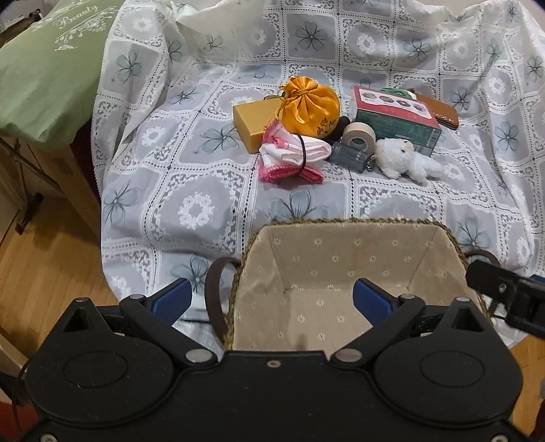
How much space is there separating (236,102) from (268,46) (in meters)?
0.18

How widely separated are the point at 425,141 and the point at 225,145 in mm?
295

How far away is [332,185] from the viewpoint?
0.952ft

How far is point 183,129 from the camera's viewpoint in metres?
0.36

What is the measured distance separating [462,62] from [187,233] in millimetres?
635

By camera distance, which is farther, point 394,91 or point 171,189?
point 394,91

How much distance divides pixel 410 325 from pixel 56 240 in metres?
1.37

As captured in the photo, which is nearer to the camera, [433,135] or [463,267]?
[463,267]

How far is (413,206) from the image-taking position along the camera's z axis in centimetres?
27.5

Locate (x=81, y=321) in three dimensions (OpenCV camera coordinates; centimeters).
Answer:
(-7.4, 3.8, 7.1)

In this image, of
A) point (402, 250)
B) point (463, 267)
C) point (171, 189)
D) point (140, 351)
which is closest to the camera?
point (140, 351)

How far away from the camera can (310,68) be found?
497 mm

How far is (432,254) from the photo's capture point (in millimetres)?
259

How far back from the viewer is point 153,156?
1.058 feet

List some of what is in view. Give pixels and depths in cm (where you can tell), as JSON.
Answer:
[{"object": "woven basket", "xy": [344, 223], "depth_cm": 26.8}, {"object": "tape roll", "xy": [359, 136], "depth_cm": 30.8}, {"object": "dark cylinder", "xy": [349, 156], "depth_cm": 30.5}, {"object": "orange satin pouch", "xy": [308, 107], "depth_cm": 28.0}, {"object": "yellow box", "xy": [254, 124], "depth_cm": 32.1}, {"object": "green bag", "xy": [51, 68]}]

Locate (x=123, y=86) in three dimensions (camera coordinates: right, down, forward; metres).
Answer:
(-0.250, -0.224, 0.320)

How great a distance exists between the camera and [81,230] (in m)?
0.93

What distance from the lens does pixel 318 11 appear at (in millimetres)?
381
